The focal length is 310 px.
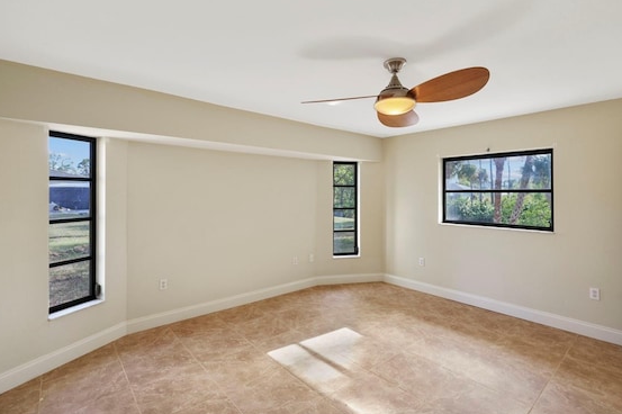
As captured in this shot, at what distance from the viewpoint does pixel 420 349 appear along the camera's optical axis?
10.2ft

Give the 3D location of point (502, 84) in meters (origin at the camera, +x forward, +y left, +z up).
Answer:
(2.73, -1.71, 1.09)

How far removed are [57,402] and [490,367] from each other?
11.3 ft

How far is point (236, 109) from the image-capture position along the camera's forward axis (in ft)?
11.9

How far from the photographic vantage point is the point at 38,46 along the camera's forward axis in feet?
7.08

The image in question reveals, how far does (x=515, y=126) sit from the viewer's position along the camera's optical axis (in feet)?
12.6

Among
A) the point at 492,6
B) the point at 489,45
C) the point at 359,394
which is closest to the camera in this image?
the point at 492,6

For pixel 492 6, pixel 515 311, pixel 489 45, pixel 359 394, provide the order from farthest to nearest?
pixel 515 311
pixel 359 394
pixel 489 45
pixel 492 6

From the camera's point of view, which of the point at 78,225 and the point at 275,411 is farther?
the point at 78,225

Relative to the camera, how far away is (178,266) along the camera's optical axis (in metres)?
3.86

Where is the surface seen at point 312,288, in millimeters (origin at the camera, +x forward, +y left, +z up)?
(5077, -25, -1299)

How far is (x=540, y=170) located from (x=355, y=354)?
122 inches

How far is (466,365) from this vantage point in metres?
2.81

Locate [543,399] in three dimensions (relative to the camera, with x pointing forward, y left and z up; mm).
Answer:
(2330, -1723, -1422)

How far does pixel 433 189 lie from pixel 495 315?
1.86 metres

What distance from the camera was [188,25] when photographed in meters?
1.85

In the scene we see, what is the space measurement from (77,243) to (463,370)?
12.5ft

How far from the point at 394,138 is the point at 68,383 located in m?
4.93

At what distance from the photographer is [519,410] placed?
7.32 feet

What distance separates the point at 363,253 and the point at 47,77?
453cm

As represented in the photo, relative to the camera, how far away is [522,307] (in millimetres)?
3846

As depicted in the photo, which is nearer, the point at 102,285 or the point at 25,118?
the point at 25,118

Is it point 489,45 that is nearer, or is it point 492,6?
point 492,6
